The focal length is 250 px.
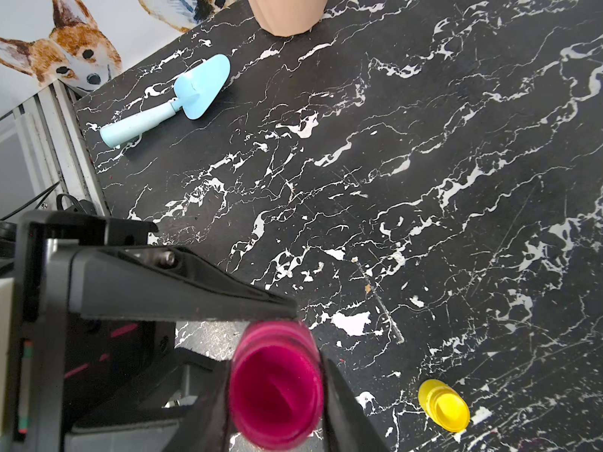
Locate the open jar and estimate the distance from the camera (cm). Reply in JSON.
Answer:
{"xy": [274, 391], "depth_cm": 8.5}

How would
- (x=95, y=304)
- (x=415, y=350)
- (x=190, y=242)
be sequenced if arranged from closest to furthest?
(x=95, y=304), (x=415, y=350), (x=190, y=242)

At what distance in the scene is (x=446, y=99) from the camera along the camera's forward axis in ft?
1.083

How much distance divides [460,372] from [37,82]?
0.681m

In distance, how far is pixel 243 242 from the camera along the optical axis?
0.312 meters

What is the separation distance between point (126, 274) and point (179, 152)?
30.1cm

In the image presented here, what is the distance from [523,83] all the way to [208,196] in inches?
15.86

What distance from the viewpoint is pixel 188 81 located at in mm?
345

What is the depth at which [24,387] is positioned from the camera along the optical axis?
7.9 cm

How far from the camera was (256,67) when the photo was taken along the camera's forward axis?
357 mm

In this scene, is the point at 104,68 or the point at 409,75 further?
the point at 104,68

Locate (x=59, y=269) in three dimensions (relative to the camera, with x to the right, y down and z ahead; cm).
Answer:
(-8.4, 1.4, 8.0)

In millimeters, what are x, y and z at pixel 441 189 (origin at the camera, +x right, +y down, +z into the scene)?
(159, -39, 310)

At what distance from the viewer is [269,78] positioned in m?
0.352

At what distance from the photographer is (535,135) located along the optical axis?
31.8 centimetres

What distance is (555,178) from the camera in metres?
0.307

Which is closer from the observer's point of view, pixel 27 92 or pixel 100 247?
pixel 100 247

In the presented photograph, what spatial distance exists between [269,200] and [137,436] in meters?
0.258
